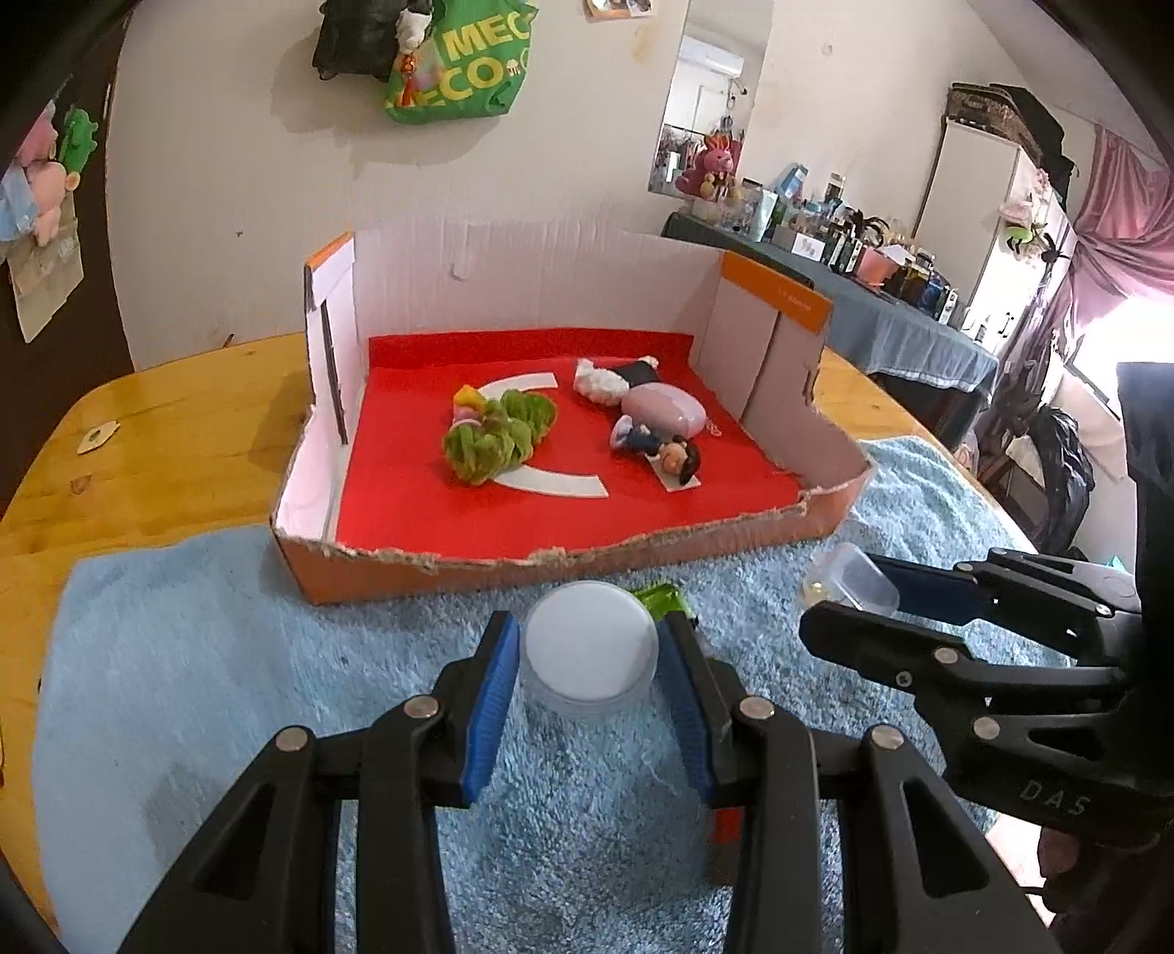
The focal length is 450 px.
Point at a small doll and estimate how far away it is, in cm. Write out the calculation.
Position in the image: (679, 455)
Edges: (615, 426), (698, 469)
Apparent size = √((698 − 615)² + (469 − 426)²) = 93 px
Real size ≈ 5.3 cm
Distance from the camera = focal length × real size ÷ apparent size = 450 × 5.3 ÷ 93 = 25.6 cm
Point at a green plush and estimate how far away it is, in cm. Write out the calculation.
Position in the image: (515, 422)
Edges: (484, 411), (523, 463)
Apparent size = √((523 − 484)² + (463 − 411)²) = 65 px
Real size ≈ 3.4 cm
Distance from the camera = focal length × real size ÷ apparent size = 450 × 3.4 ÷ 65 = 23.5 cm
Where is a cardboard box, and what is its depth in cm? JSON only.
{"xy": [756, 326], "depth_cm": 28.3}
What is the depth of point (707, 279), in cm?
31.2
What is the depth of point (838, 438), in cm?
22.8
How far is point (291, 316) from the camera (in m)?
1.03
